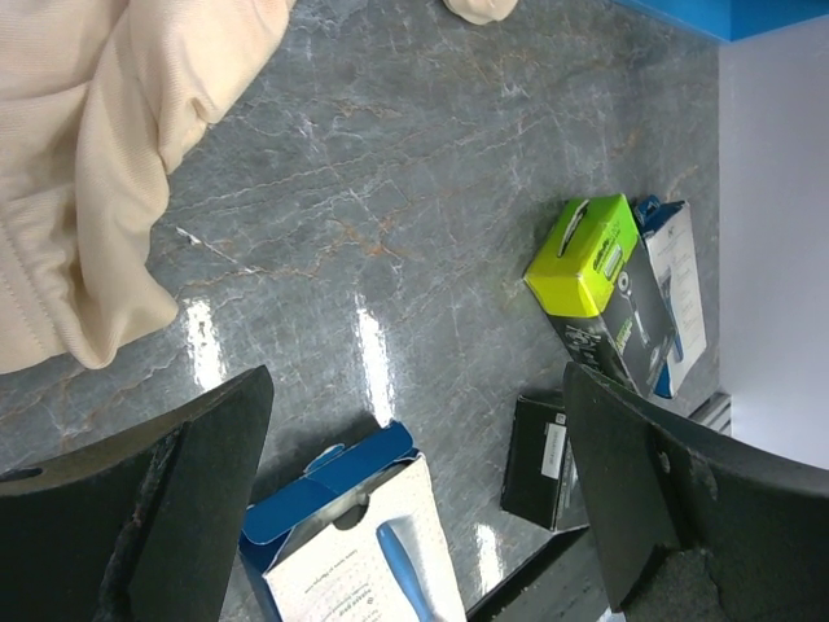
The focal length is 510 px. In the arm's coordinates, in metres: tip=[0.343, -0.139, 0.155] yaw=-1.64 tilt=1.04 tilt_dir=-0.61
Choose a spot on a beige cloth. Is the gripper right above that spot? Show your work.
Beige cloth: pixel (113, 84)
Spot straight below the gripper: (229, 341)
Offset right in the image ≈ -0.055 m
Offset up in the image ≈ 0.105 m
Image right, in the arm's axes = (cos(yaw), sin(yaw)) = (cos(-1.64), sin(-1.64)) = (-0.069, -0.998)
Image up, in the arm's axes = (-sin(yaw), cos(yaw)) = (0.998, -0.069)
Move = offset right * image right + offset up * image up = -0.055 * (-0.069, -0.998) + 0.105 * (0.998, -0.069) = (0.109, 0.048) m
Goal = tip + move = (0.343, -0.139) + (0.109, 0.048) = (0.452, -0.091) m
Length of the move = sqrt(0.109^2 + 0.048^2) = 0.119 m
Lined up (within 0.02 m)? 0.119 >= 0.02, so no
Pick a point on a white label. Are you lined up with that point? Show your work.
White label: pixel (553, 433)
Spot straight below the gripper: (229, 341)
Offset right in the image ≈ 0.240 m
Offset up in the image ≈ -0.088 m
Image right, in the arm's axes = (cos(yaw), sin(yaw)) = (cos(-1.64), sin(-1.64)) = (-0.069, -0.998)
Image up, in the arm's axes = (-sin(yaw), cos(yaw)) = (0.998, -0.069)
Move = offset right * image right + offset up * image up = 0.240 * (-0.069, -0.998) + (-0.088) * (0.998, -0.069) = (-0.104, -0.233) m
Goal = tip + move = (0.343, -0.139) + (-0.104, -0.233) = (0.239, -0.372) m
Length of the move = sqrt((-0.104)^2 + (-0.233)^2) = 0.255 m
Lined up (within 0.02 m)? 0.255 >= 0.02, so no
